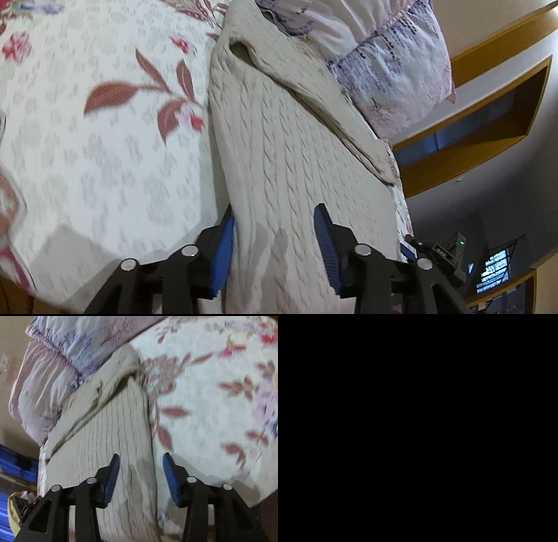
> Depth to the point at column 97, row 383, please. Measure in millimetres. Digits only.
306
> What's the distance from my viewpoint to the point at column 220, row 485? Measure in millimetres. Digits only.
79
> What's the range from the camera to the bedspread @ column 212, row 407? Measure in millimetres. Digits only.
108
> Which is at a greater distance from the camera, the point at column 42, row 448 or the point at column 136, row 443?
point at column 42, row 448
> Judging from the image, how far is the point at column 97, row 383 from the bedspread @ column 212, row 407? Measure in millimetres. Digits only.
291
